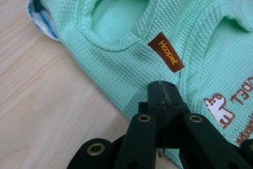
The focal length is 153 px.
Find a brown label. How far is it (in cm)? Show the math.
Position in the image: (166, 52)
Opposite edges: (154, 38), (181, 68)
Size in the image = √((181 − 154)² + (68 − 38)²) = 40 px
True size ≈ 2.6 cm
Distance from the camera = focal length × true size / size in the image = 153 × 2.6 / 40 = 9.9 cm
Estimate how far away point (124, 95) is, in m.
0.09
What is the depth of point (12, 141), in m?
0.10
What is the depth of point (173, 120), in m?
0.08
